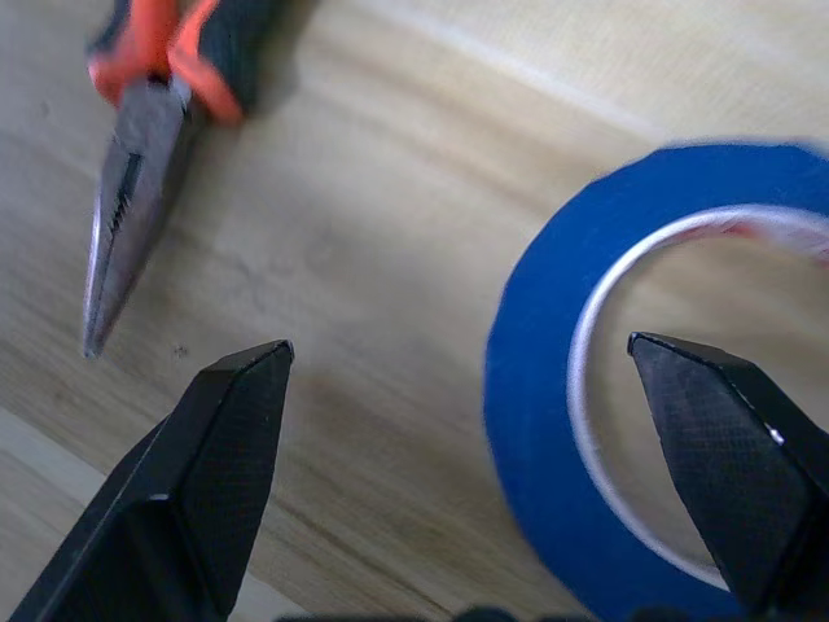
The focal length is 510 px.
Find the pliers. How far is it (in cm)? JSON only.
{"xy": [171, 74], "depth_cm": 11.6}
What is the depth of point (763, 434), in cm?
6.7
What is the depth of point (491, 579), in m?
0.106
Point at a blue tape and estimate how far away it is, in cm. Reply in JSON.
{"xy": [577, 534], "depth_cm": 10.1}
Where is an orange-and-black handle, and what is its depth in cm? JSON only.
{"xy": [214, 46], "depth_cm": 11.3}
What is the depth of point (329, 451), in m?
0.112
